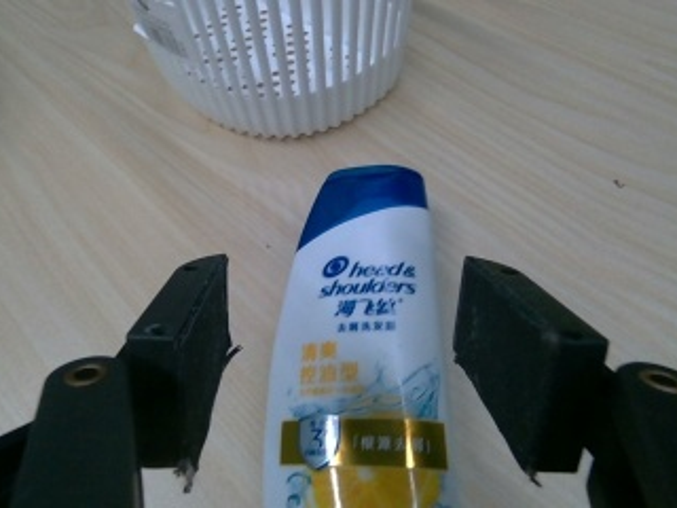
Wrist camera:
Comparing pixel x=620, y=115 and pixel x=96, y=30, the smaller distance from the camera belongs to pixel x=620, y=115.
In this image, the depth of pixel x=563, y=49 is roughly 10.3 in.
Comparing pixel x=481, y=51 and pixel x=553, y=210, the more distant object is pixel x=481, y=51.
